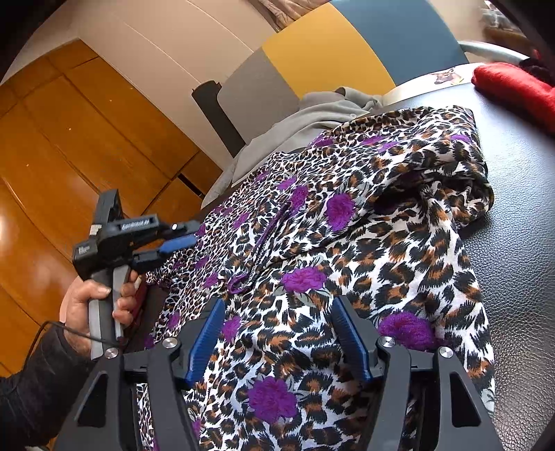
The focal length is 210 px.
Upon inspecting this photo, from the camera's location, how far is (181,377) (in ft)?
0.19

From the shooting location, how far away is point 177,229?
0.23 metres

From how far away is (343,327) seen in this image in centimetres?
9.1

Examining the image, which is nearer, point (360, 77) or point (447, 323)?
point (447, 323)

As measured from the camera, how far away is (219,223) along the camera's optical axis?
33.8 centimetres

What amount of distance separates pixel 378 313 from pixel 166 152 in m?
1.52

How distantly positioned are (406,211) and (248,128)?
96.7cm

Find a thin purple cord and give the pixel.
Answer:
(266, 233)

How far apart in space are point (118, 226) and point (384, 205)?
23.0 cm

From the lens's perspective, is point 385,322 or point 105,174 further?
point 105,174

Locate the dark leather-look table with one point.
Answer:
(520, 243)

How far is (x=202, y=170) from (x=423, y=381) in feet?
5.12

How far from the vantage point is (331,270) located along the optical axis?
0.13 meters

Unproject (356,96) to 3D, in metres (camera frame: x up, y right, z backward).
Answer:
(0.469, 0.266, -0.540)

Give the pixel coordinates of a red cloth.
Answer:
(513, 86)

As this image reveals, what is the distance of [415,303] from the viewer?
86mm

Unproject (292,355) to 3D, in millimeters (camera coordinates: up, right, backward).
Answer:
(-63, 10, -106)

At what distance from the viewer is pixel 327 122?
21.07 inches

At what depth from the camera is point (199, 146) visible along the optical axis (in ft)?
4.55

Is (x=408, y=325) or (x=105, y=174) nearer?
(x=408, y=325)

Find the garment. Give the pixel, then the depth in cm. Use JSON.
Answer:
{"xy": [364, 243], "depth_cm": 13.0}
